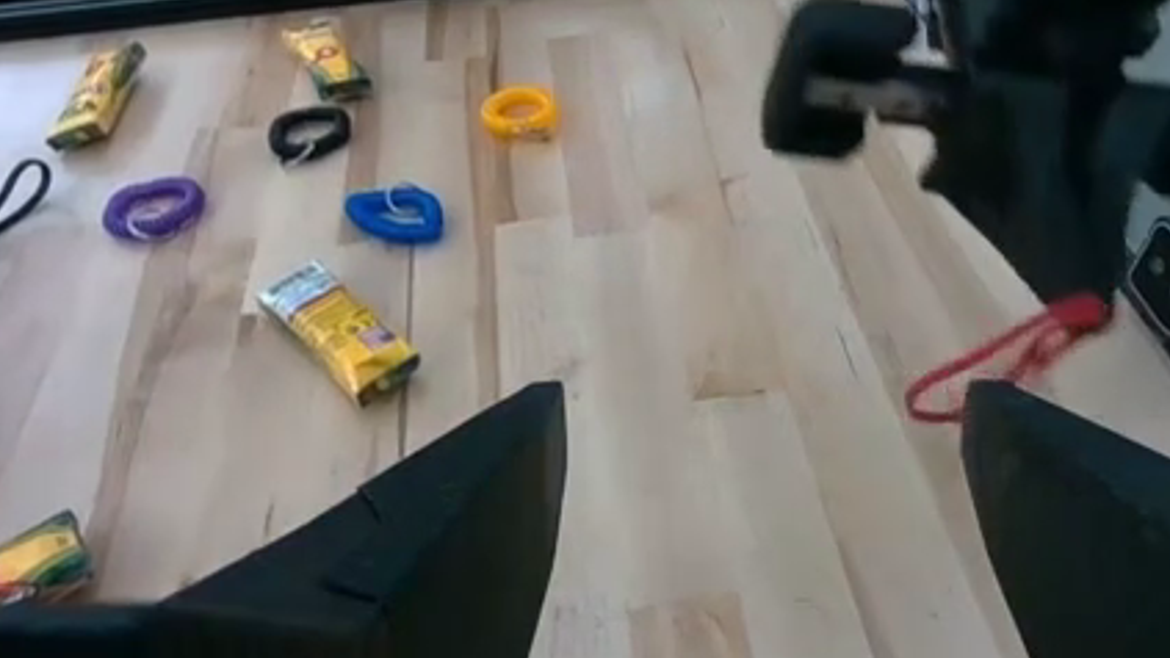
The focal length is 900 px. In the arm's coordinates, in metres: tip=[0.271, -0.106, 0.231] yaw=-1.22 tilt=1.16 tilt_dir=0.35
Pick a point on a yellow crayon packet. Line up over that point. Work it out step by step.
Yellow crayon packet: pixel (34, 568)
Where the gripper would land: below the picture
Offset right in the picture ≈ -0.260 m
Offset up in the picture ≈ 0.094 m
Picture right, in the arm's axes = (cos(yaw), sin(yaw)) = (cos(-1.22), sin(-1.22)) = (0.344, -0.939)
Picture up, in the arm's axes = (-sin(yaw), cos(yaw)) = (0.939, 0.344)
Move = offset right × picture right + offset up × picture up = -0.260 × (0.344, -0.939) + 0.094 × (0.939, 0.344) = (-0.001, 0.276) m
New position = tip + move = (0.271, -0.106) + (-0.001, 0.276) = (0.270, 0.170) m
Distance to move = √((-0.001)² + 0.276²) = 0.276 m
Lined up already (within 0.02 m)? 0.276 ≥ 0.02, so no
